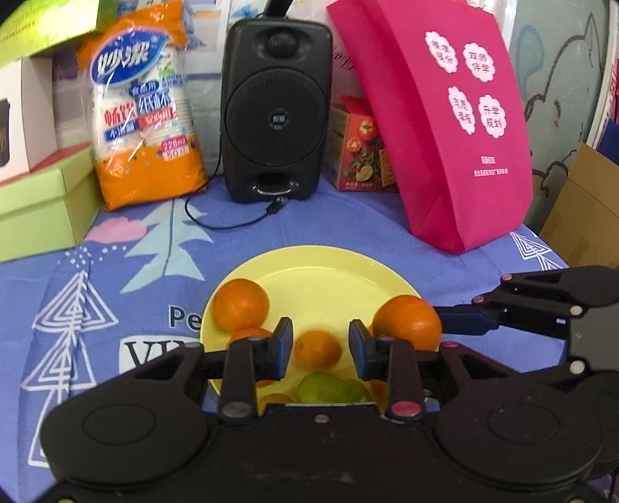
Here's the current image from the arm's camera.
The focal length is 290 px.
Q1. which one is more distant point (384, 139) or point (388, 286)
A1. point (384, 139)

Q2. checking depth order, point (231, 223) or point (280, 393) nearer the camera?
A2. point (280, 393)

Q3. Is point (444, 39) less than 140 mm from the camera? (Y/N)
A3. N

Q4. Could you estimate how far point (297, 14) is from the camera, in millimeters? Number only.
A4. 310

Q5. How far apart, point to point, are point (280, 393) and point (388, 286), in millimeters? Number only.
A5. 140

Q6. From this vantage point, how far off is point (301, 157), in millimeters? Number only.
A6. 328

